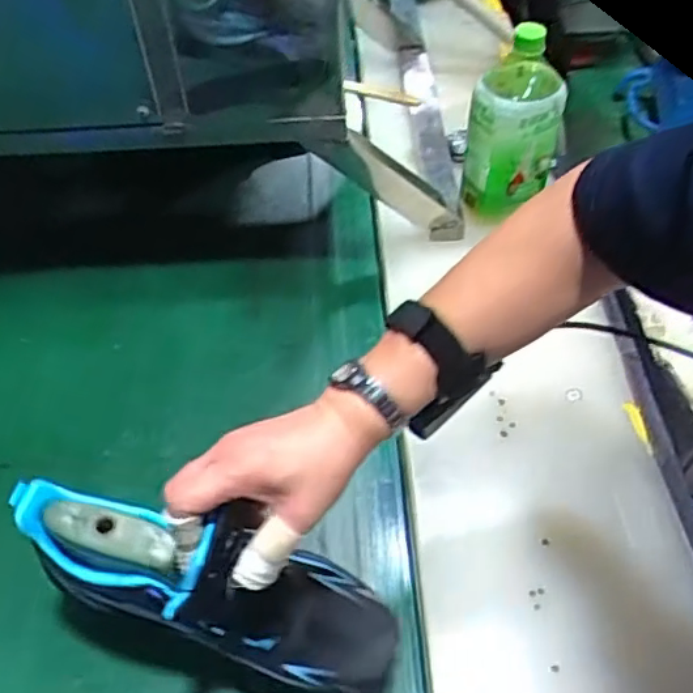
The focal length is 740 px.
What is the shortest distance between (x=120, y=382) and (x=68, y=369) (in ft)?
0.230

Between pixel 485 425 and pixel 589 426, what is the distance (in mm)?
98

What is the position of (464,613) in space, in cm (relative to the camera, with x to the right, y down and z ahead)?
(9.6, 21.7, 59.8)

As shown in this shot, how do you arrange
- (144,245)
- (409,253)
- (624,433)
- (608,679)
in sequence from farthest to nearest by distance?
(144,245)
(409,253)
(624,433)
(608,679)

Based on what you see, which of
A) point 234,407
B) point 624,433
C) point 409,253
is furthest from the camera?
point 409,253

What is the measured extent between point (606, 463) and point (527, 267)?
0.985 feet

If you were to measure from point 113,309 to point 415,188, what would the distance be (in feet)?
1.213

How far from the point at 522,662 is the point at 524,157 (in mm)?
515

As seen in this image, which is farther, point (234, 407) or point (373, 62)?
point (373, 62)

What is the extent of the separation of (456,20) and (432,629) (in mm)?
939

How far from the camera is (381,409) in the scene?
446 millimetres

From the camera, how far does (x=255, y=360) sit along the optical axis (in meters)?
0.800

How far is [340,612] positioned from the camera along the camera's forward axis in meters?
0.546

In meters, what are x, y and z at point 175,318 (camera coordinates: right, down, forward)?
(-0.193, -0.032, 0.833)

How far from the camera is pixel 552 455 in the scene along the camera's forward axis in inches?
26.85

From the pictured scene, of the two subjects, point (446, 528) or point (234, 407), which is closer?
point (446, 528)

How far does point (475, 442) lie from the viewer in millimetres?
694

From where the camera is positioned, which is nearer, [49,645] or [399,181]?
[49,645]

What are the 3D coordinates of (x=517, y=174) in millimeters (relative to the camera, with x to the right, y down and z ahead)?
(191, -193, 826)

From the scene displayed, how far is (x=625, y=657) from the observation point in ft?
1.814

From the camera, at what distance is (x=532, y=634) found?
0.577 metres

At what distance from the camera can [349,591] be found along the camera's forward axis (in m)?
0.559

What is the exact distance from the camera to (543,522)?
0.639 m
